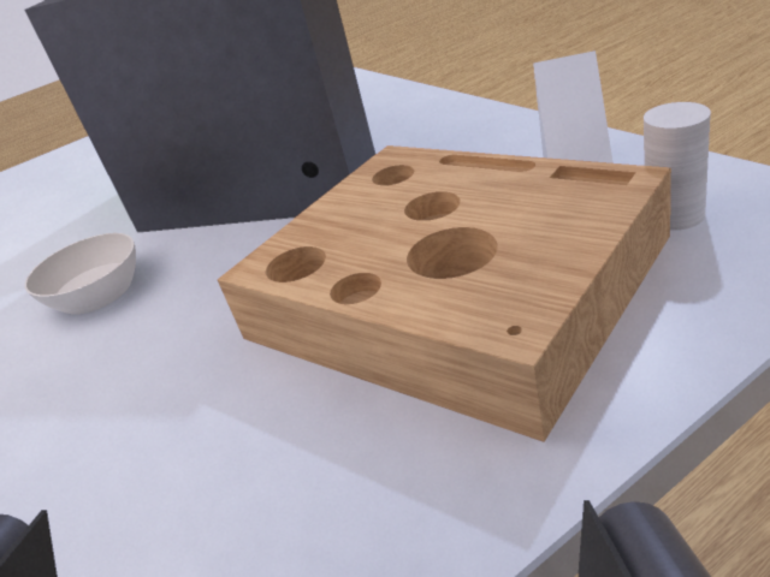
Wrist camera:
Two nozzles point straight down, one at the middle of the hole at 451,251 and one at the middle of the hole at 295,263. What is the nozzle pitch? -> 9 cm.
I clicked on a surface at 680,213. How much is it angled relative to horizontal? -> 90 degrees.
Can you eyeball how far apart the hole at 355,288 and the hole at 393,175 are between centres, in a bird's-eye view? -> 13 cm.
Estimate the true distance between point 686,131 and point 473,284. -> 15 cm.
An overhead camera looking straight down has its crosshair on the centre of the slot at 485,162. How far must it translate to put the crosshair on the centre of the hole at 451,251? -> 10 cm.
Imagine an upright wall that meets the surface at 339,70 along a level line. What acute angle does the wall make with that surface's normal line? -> 90 degrees.
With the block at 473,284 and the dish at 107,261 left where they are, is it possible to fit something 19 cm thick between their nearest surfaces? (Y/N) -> N.
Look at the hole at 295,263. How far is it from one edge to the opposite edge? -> 4 cm.
